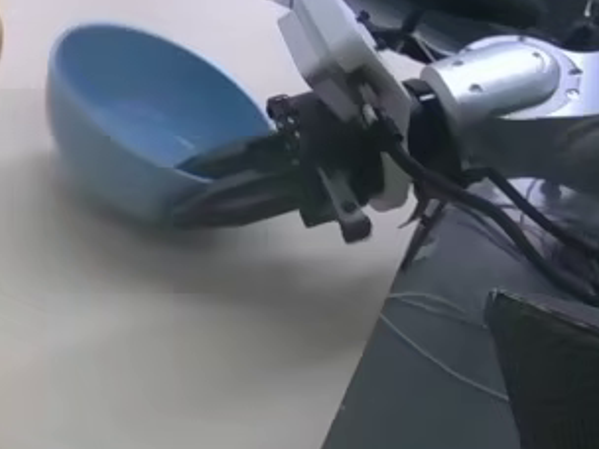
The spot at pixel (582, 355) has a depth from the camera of 9 centimetres.
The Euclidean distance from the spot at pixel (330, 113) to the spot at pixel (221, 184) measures 6 centimetres.
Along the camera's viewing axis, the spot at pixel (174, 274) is 36 centimetres out.
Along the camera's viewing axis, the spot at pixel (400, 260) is 44 centimetres out.
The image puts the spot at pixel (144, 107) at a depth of 46 centimetres.
